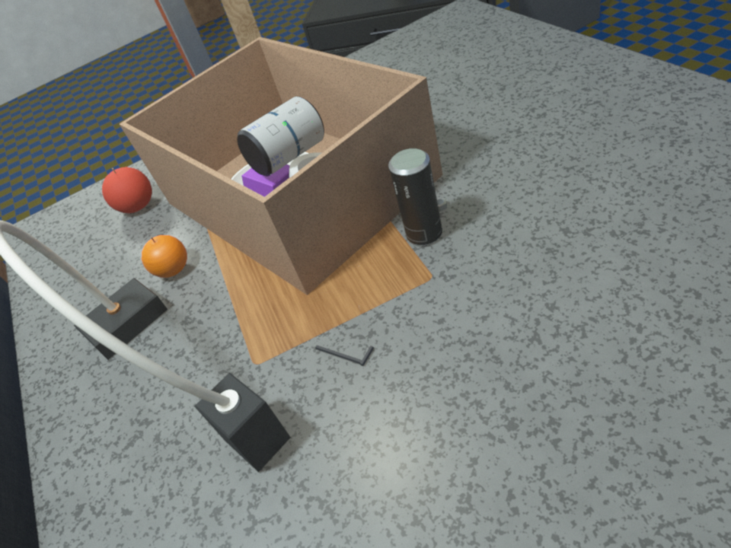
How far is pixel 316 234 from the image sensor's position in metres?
0.743

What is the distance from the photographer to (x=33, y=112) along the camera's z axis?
317.8 centimetres

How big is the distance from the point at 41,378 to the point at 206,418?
36.4cm

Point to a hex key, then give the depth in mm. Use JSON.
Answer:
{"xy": [346, 356], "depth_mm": 684}

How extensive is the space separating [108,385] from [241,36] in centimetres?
165.7

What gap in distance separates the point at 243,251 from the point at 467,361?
406mm

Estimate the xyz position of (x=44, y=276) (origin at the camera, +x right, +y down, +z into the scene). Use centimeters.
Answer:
(-55.1, 0.5, 95.7)

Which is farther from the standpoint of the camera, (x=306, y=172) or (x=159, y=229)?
(x=159, y=229)

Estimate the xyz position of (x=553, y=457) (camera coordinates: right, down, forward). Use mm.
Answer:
(186, 180, 549)

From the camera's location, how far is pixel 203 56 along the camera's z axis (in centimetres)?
272.0

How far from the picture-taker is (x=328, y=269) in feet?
2.585

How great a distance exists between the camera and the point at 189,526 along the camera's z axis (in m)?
0.588

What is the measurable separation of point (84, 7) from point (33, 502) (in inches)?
135.97

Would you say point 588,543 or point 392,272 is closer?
point 588,543

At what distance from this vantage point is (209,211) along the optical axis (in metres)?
0.857

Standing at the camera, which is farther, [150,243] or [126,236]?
[126,236]

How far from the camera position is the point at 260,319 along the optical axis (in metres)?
0.769

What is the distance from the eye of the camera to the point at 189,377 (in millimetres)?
728
